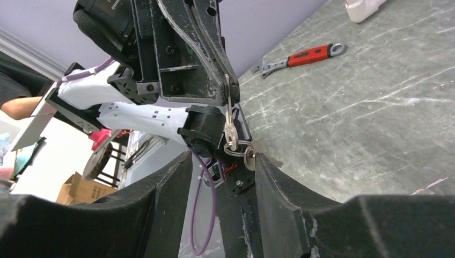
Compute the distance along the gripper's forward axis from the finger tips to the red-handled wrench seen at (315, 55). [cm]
Approximately 36.9 centimeters.
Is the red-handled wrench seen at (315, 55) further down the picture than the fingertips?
No.
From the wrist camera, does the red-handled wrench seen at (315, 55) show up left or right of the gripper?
Right.
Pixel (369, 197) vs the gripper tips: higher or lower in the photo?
Lower.
